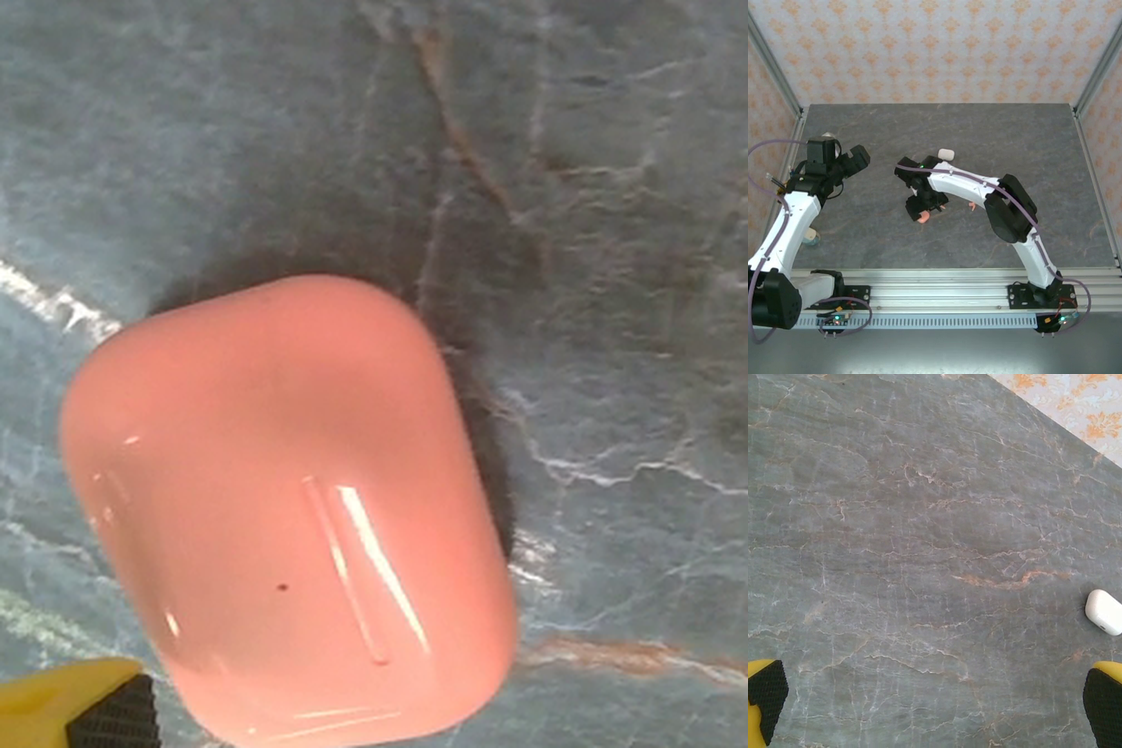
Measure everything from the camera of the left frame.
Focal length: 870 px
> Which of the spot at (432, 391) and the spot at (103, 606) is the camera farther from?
the spot at (103, 606)
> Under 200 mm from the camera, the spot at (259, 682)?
yes
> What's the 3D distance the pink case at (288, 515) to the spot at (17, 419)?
45 mm
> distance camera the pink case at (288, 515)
95 mm
